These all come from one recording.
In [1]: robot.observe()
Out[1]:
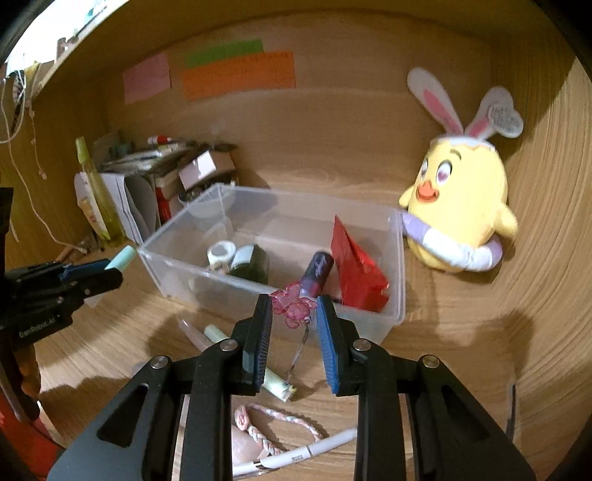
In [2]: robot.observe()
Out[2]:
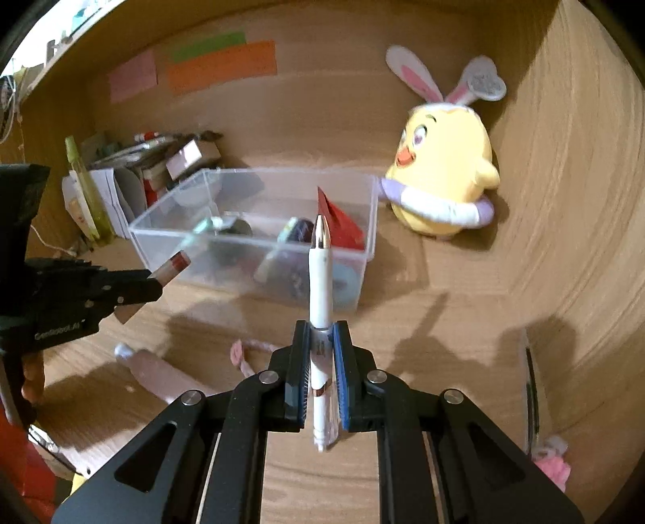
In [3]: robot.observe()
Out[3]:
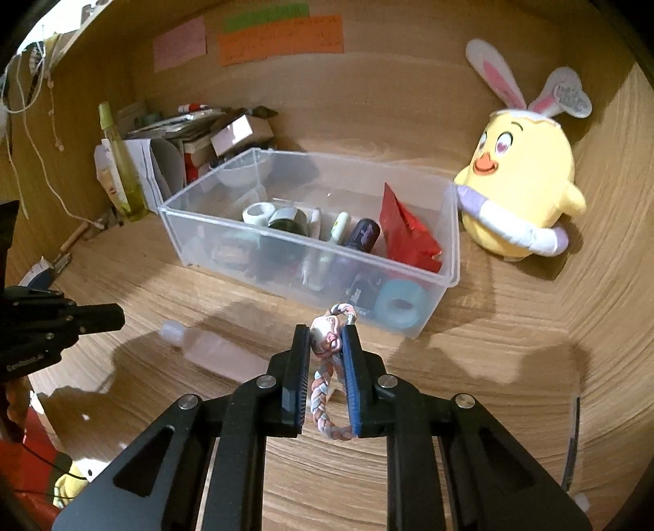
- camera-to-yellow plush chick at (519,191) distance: 7 in
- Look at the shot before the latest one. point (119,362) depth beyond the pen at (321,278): 3 in
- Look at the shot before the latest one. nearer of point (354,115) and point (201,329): Point (201,329)
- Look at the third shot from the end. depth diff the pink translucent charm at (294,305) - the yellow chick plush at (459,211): -3 in
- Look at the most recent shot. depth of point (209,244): 8 in
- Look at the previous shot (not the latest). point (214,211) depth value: 14 in
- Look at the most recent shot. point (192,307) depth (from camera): 8 in
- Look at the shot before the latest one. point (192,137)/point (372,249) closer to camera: Point (372,249)
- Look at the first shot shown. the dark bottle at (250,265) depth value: 8 in
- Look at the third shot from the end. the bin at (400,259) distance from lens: 7 in
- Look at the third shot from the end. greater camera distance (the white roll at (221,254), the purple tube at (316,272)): The white roll
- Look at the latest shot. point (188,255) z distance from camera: 10 in
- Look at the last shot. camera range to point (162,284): 9 in
